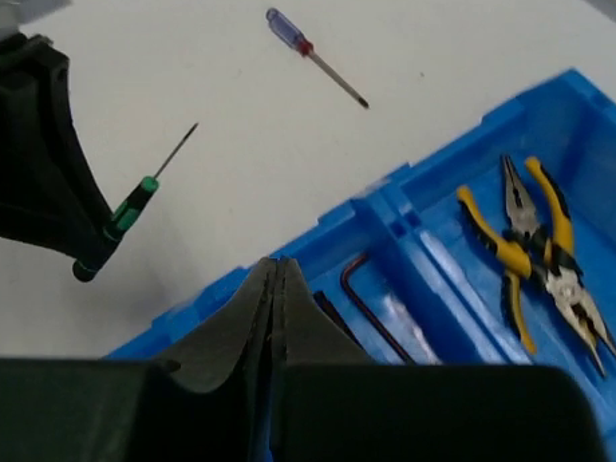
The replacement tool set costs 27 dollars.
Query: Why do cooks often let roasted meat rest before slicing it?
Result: Resting helps the meat keep more of its juices when it is cut.
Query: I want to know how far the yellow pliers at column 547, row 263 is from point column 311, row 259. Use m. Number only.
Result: 0.175
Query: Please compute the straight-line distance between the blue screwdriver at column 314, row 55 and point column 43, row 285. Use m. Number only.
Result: 0.356
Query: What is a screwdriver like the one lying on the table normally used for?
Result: Turning screws
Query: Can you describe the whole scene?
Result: A blue container with compartments sits on a pale surface, holding pliers with yellow and black handles and a dark bent rod. A screwdriver with a bluish handle lies outside the container. On the left, a black gripper-like part is next to a tool with a green and black handle, and more dark gripper parts fill the bottom of the view.
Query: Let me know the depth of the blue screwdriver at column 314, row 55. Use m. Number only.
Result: 0.542
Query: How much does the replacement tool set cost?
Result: The replacement tool set costs 27 dollars.
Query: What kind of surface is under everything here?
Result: It is a plain, pale, flat surface like a tabletop.
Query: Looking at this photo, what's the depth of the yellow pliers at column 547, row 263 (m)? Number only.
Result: 0.385
